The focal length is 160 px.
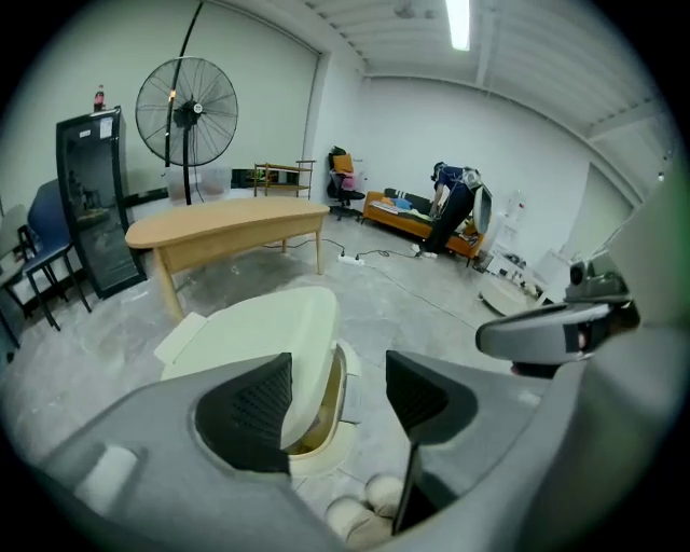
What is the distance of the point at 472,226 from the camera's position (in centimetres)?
169.3

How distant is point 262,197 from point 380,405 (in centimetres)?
127.4

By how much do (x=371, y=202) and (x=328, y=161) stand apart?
0.989 m

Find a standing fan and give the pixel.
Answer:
[189,102]

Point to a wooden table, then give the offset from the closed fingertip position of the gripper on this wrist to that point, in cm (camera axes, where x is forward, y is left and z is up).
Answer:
[228,228], offset (34.6, 37.1, 20.4)

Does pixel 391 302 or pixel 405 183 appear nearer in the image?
pixel 391 302

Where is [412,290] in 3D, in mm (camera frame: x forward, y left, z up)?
(1169, -544, -123)

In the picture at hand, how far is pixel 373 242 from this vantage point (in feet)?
6.244

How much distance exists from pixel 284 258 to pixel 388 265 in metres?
0.903

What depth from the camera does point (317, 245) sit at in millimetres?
1012

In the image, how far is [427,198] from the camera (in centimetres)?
234.3

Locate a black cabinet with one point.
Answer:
(92, 206)

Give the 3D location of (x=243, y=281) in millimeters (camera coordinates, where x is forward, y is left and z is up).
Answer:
(906, 592, -46)

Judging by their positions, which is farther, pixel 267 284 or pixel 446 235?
pixel 446 235

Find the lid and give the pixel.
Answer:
(260,335)

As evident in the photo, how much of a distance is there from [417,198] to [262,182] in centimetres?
227.1

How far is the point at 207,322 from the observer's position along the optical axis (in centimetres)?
22.3

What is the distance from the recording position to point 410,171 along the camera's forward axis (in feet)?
7.536

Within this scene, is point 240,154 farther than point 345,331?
Yes

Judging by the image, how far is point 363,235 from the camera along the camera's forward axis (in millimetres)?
2057

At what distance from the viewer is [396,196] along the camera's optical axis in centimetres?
252.9

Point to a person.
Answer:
[452, 210]
